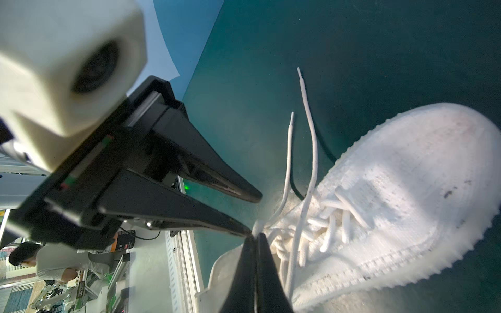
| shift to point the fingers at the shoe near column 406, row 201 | Right by 106 mm, up by 1 mm |
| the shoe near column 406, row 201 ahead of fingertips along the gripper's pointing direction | 28 mm |
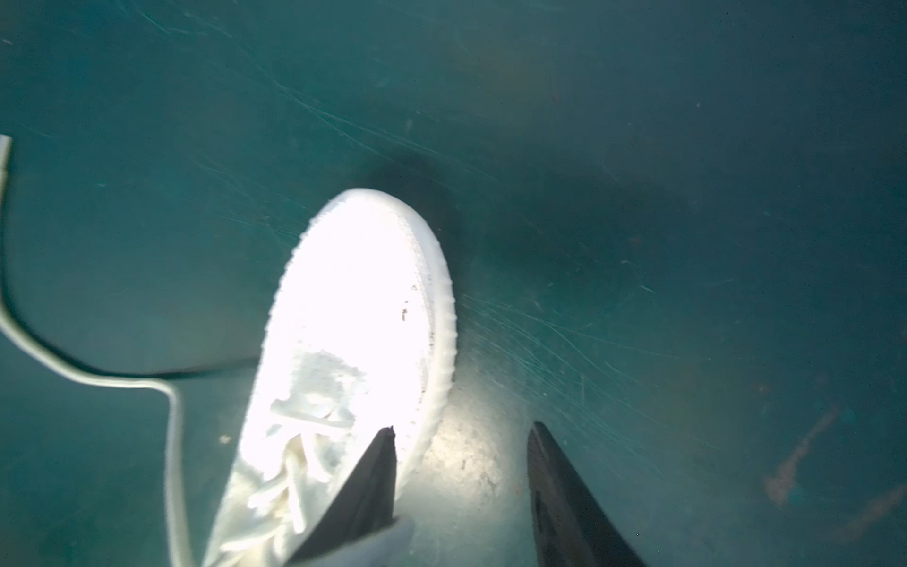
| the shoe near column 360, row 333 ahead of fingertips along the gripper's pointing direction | 50 mm |
